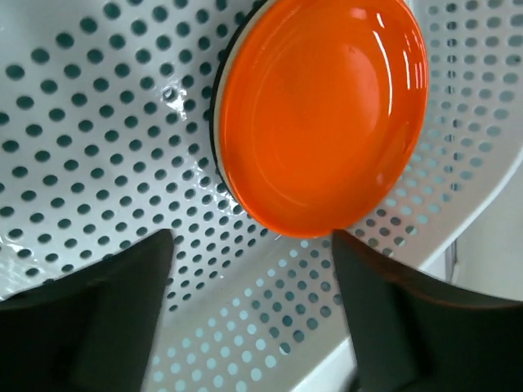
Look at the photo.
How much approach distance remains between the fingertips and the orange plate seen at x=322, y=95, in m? I'd say 0.088m.
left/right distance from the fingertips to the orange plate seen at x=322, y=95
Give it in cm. 4.1cm right.
